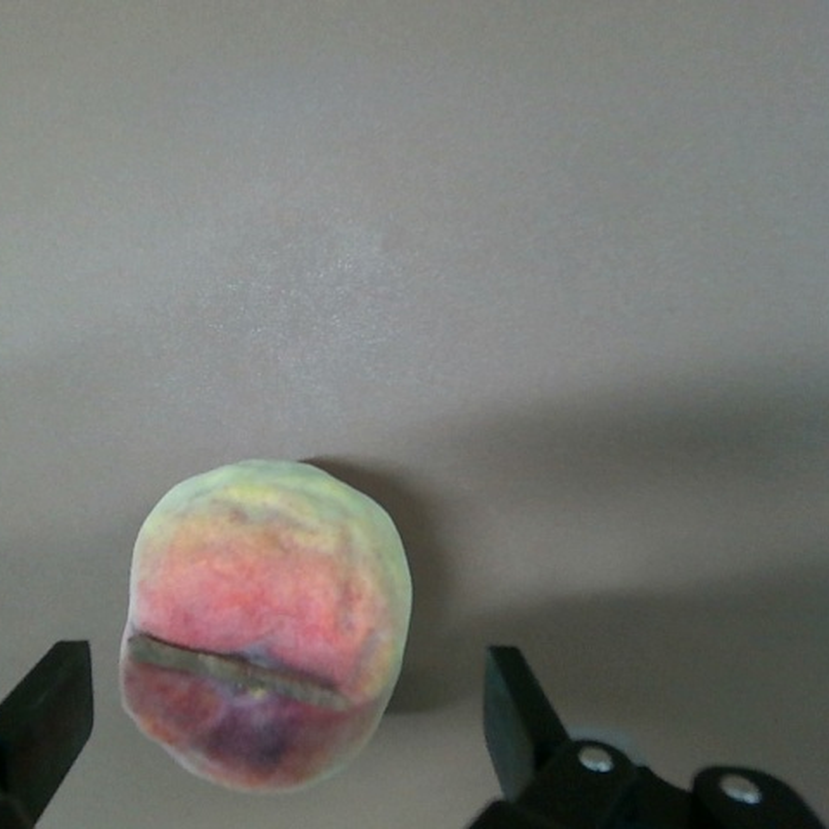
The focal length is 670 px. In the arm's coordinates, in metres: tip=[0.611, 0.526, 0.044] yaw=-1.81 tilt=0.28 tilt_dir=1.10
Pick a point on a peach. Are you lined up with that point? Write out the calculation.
Peach: pixel (270, 617)
Spot straight below the gripper: (293, 660)
Offset right in the picture ≈ 0.002 m
Offset up in the picture ≈ 0.017 m
Picture right, in the arm's axes = (cos(yaw), sin(yaw)) = (cos(-1.81), sin(-1.81)) = (-0.237, -0.972)
Picture up, in the arm's axes = (-sin(yaw), cos(yaw)) = (0.972, -0.237)
Move = offset right × picture right + offset up × picture up = 0.002 × (-0.237, -0.972) + 0.017 × (0.972, -0.237) = (0.016, -0.006) m
New position = tip + move = (0.611, 0.526) + (0.016, -0.006) = (0.627, 0.520) m
Distance to move = √(0.016² + (-0.006)²) = 0.017 m
Lined up (within 0.02 m)? 0.017 < 0.02, so yes
